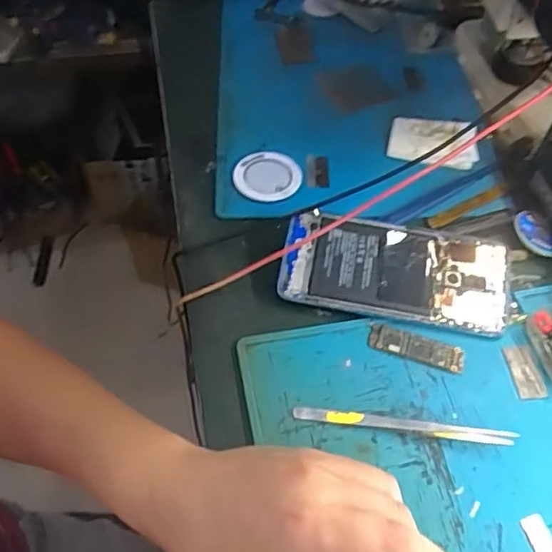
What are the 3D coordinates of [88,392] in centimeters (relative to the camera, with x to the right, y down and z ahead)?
(-11.8, 7.4, 35.7)

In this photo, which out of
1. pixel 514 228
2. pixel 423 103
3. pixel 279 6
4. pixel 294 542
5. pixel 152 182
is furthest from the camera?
pixel 152 182

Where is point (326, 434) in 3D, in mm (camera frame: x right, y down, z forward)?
(32, 99, 351)

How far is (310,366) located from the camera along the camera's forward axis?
1.241 feet

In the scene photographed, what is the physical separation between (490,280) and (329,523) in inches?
8.82

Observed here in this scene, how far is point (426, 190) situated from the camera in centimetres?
47.3

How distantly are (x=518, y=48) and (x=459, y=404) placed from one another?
1.053 ft

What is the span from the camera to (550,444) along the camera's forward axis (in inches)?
13.81

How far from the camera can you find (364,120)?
526 mm

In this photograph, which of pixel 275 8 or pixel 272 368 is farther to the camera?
pixel 275 8

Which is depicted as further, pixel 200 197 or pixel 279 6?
pixel 279 6

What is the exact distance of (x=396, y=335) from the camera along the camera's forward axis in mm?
391

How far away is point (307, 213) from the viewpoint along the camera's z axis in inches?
16.63

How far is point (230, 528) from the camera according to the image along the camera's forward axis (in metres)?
0.267

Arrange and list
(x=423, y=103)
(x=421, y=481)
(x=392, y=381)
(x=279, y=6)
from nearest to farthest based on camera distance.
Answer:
1. (x=421, y=481)
2. (x=392, y=381)
3. (x=423, y=103)
4. (x=279, y=6)

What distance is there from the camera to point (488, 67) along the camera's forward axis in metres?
0.531

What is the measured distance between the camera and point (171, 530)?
0.912 ft

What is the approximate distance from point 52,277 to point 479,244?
3.838 feet

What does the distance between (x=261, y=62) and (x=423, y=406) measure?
0.380 metres

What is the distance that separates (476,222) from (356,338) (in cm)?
14.6

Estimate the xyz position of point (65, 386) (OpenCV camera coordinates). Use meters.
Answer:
(-0.133, 0.070, 0.357)

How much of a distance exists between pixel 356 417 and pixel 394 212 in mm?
177

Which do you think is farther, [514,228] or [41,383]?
[514,228]
